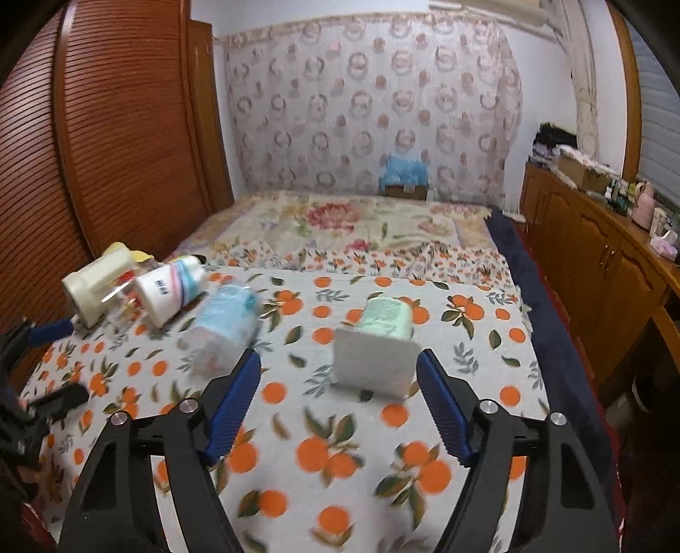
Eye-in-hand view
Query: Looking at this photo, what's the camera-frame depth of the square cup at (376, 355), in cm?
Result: The depth is 18 centimeters.
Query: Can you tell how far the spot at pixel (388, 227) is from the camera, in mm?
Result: About 1036 millimeters from the camera.
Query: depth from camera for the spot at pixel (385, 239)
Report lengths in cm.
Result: Approximately 97 centimeters.
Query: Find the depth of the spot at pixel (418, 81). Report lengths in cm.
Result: The spot at pixel (418, 81) sits about 137 centimeters away.
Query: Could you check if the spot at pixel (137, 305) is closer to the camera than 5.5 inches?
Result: No.
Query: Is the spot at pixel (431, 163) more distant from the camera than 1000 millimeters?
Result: Yes.
